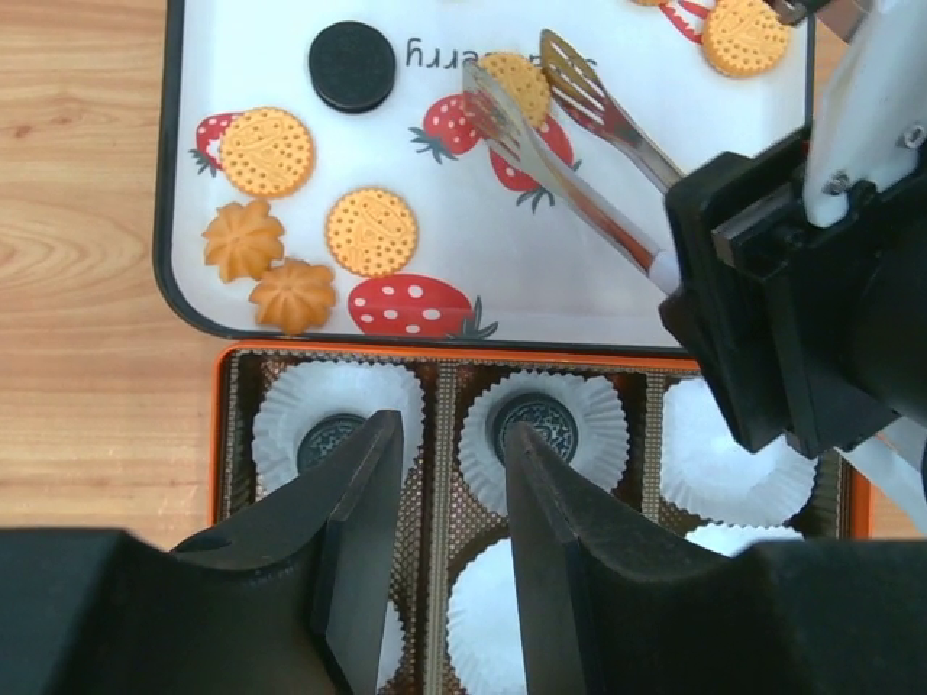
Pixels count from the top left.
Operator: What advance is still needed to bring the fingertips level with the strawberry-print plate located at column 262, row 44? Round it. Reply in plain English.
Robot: The forward offset of the strawberry-print plate located at column 262, row 44 from the gripper's fingertips along the tool axis is 0.26 meters.
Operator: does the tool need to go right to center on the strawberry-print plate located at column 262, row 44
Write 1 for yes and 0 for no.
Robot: 0
